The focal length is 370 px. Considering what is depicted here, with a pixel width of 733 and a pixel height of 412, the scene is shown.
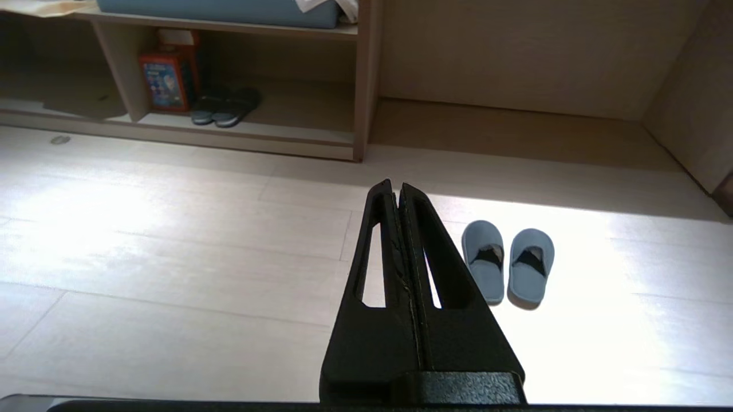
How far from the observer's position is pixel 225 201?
1.126 m

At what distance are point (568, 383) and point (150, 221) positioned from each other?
1.114m

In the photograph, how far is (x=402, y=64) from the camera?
1.589 m

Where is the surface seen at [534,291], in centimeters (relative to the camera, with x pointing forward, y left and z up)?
(89.5, -40.4, -21.0)

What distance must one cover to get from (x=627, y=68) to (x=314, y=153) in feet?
4.271

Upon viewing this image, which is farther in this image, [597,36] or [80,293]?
[597,36]

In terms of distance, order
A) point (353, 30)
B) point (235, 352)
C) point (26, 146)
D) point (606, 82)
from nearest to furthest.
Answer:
point (235, 352) < point (353, 30) < point (26, 146) < point (606, 82)

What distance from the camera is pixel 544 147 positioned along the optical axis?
1.425m

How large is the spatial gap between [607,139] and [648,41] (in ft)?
1.271

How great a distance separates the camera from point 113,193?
1.122 metres

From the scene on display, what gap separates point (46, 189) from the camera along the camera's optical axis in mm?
1121

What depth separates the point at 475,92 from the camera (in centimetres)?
162.4

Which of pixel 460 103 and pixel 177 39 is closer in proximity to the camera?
pixel 177 39

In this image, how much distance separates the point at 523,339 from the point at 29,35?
7.570 ft

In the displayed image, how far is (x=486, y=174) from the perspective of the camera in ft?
4.214

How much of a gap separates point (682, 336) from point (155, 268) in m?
1.265

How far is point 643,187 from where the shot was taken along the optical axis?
1256 millimetres

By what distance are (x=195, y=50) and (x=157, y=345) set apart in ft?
3.564

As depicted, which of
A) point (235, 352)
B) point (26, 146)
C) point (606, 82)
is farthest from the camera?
point (606, 82)

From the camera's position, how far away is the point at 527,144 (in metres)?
1.435

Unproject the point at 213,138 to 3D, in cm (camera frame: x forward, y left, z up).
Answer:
(130.9, 54.7, 23.5)

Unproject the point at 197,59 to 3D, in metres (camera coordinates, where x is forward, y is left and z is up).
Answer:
(1.411, 0.655, 0.559)

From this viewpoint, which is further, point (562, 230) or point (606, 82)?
point (606, 82)
